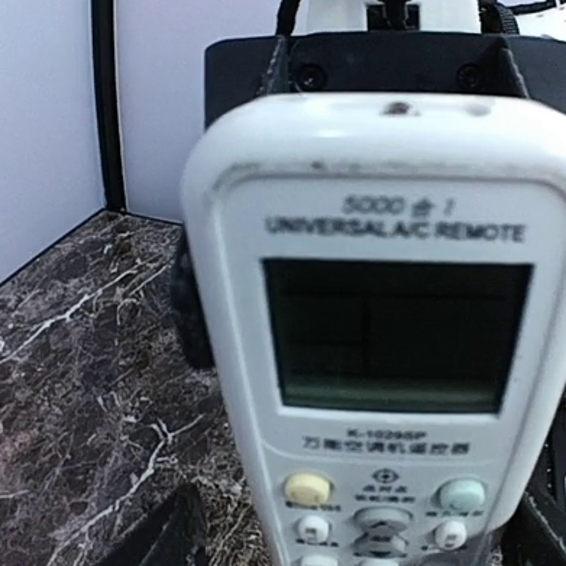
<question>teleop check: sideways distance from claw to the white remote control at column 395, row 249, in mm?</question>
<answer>3 to the right</answer>
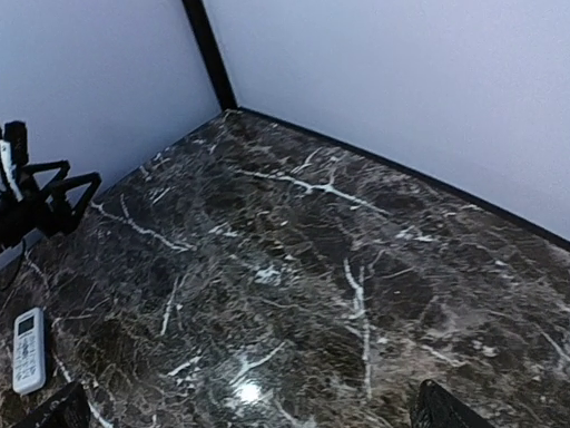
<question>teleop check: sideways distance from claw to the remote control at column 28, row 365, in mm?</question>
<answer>283 to the left</answer>
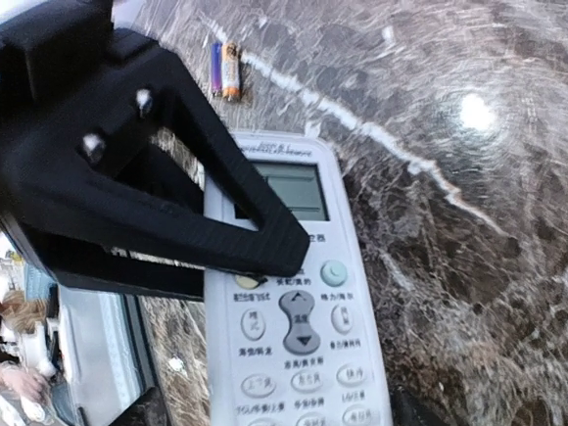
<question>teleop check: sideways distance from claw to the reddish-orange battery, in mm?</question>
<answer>28 to the left</answer>
